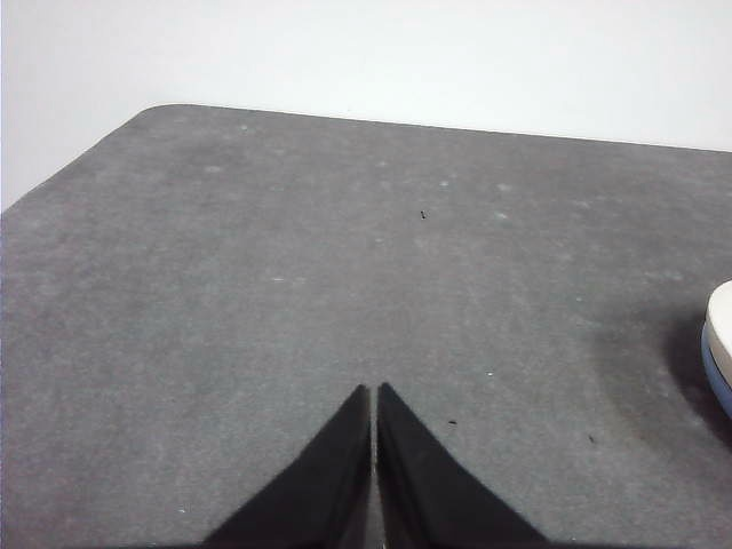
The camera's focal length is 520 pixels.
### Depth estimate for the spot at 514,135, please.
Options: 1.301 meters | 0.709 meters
0.709 meters

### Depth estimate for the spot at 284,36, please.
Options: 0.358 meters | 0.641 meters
0.641 meters

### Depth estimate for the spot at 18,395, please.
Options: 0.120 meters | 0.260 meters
0.260 meters

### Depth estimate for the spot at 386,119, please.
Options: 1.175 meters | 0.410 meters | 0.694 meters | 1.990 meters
0.694 meters

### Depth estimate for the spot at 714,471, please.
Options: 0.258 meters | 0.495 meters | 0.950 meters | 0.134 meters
0.258 meters

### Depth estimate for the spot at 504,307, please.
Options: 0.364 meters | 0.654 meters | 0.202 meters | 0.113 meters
0.364 meters

